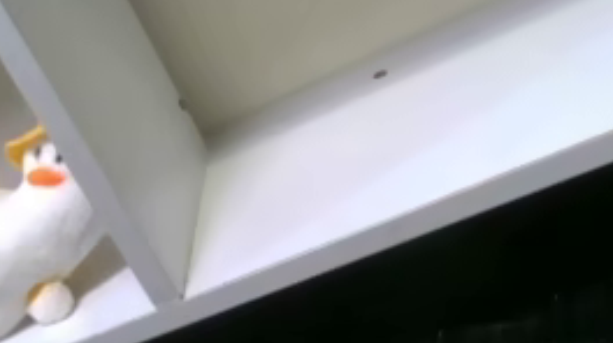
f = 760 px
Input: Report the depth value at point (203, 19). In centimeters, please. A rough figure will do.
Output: It's roughly 47cm from the lens.
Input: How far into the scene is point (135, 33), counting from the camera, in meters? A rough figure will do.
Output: Close to 0.44m.
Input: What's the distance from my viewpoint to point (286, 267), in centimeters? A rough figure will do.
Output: 31cm.
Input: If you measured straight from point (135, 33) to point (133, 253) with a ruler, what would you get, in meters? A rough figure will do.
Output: approx 0.17m
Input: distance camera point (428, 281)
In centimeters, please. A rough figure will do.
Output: Roughly 41cm from the viewpoint.
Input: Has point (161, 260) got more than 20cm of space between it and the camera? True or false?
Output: true
